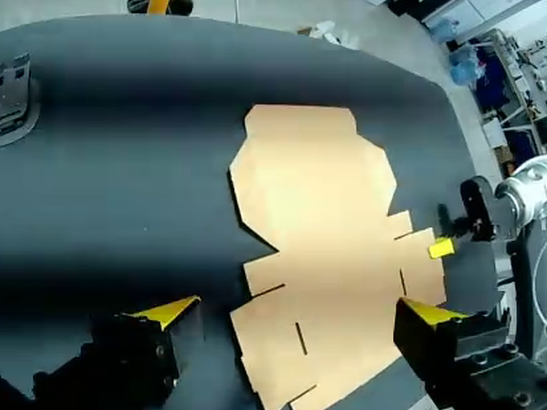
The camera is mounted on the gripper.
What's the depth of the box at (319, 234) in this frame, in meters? 0.340
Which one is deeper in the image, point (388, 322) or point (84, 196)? point (388, 322)
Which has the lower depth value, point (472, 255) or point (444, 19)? point (472, 255)
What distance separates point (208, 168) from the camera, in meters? 0.295
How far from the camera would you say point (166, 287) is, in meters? 0.247
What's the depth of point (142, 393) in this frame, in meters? 0.055
